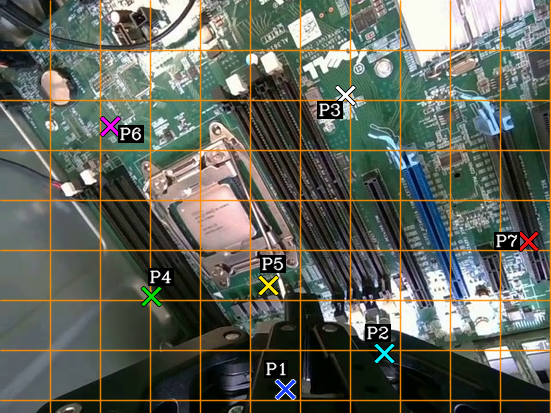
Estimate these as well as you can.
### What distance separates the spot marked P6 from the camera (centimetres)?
21.1 cm.

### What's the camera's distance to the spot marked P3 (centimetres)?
17.1 cm.

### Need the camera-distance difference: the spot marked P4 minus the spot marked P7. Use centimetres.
9.4 cm.

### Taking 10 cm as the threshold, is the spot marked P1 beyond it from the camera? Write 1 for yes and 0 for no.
0

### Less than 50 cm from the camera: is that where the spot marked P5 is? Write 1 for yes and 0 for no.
1

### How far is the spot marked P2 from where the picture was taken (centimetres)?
9.8 cm.

